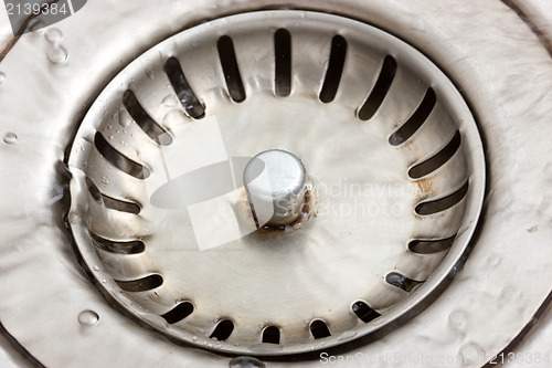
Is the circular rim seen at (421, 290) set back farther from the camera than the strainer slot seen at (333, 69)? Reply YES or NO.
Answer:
NO.
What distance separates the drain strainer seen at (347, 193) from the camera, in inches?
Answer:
Roughly 7.5 in.
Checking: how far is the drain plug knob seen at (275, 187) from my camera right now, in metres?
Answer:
Roughly 0.178 m.
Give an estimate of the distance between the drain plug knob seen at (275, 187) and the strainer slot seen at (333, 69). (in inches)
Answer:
Roughly 1.4 in.
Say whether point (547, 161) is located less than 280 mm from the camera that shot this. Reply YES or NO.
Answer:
YES.
